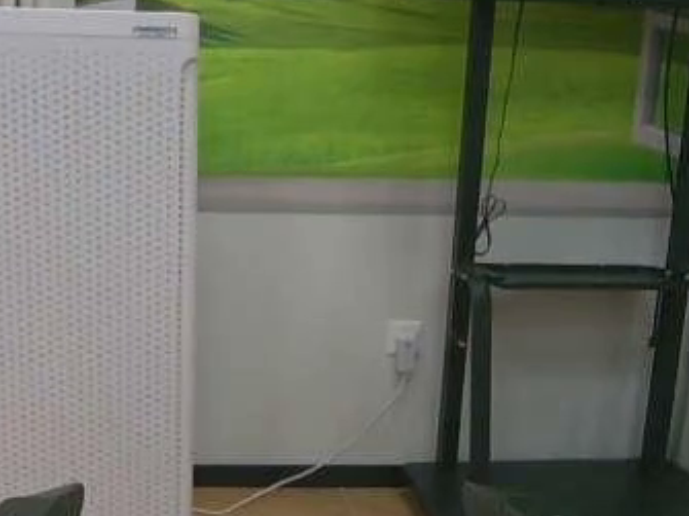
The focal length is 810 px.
larger camera distance the spot at (480, 40) or the spot at (638, 321): the spot at (638, 321)
depth at the spot at (286, 377): 6.5ft
the spot at (638, 498) distance from lens: 6.2ft
